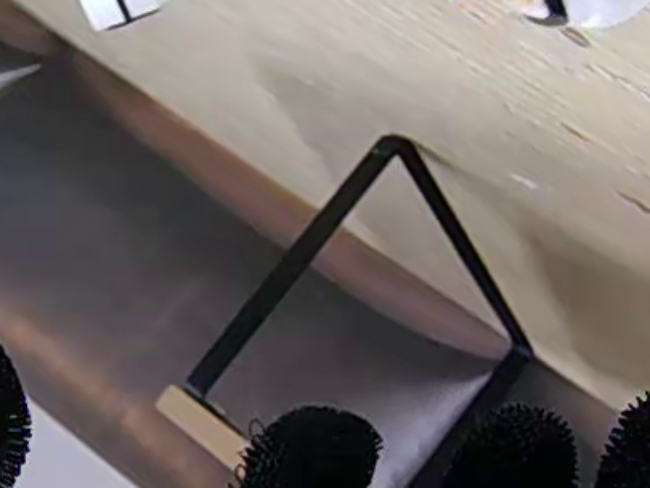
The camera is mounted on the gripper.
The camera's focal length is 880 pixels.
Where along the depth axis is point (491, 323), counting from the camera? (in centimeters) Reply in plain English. The depth at point (491, 323) is 54.3 cm.
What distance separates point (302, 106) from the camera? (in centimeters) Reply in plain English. From the viewpoint of this photo, point (302, 106) is 46.3 cm away.
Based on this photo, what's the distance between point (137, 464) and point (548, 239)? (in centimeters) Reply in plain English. In the real scene, point (137, 464) and point (548, 239) are separated by 30.9 cm, point to point.
